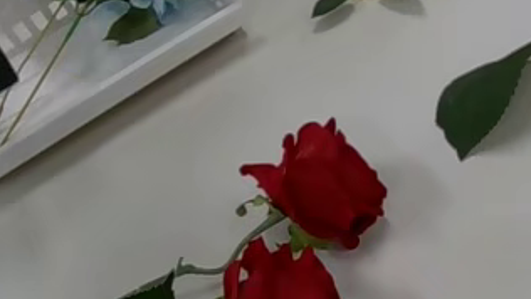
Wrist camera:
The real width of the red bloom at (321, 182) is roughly 0.077m.
